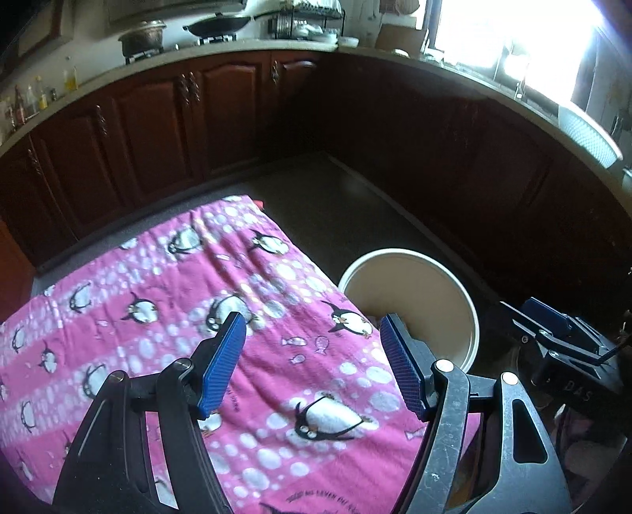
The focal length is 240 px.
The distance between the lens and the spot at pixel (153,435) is 148 millimeters.
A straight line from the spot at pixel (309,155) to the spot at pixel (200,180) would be 698 millimeters long.
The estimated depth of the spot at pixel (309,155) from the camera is 1469 millimeters.
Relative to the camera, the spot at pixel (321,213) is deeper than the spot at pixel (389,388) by 1011 millimeters.
